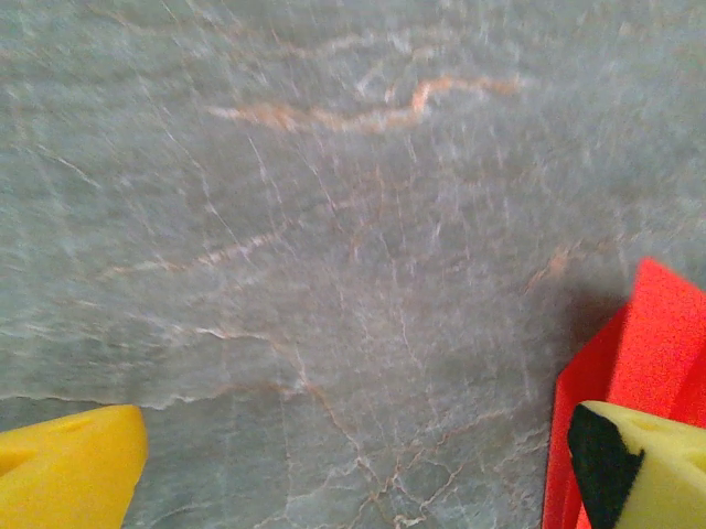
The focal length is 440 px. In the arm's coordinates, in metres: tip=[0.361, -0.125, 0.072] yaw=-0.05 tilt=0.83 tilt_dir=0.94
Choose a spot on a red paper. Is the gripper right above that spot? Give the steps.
Red paper: pixel (643, 364)
Spot straight below the gripper: (262, 403)
Offset right in the picture ≈ 0.173 m
Offset up in the picture ≈ 0.010 m
Picture right, in the arm's axes = (cos(yaw), sin(yaw)) = (cos(-0.05), sin(-0.05)) = (0.999, -0.050)
Picture up, in the arm's axes = (-sin(yaw), cos(yaw)) = (0.050, 0.999)
Move = offset right × picture right + offset up × picture up = 0.173 × (0.999, -0.050) + 0.010 × (0.050, 0.999) = (0.173, 0.001) m
Goal = tip + move = (0.361, -0.125) + (0.173, 0.001) = (0.534, -0.124) m
Distance to move = √(0.173² + 0.001²) = 0.173 m
Lined up (within 0.02 m)? 0.173 ≥ 0.02, so no
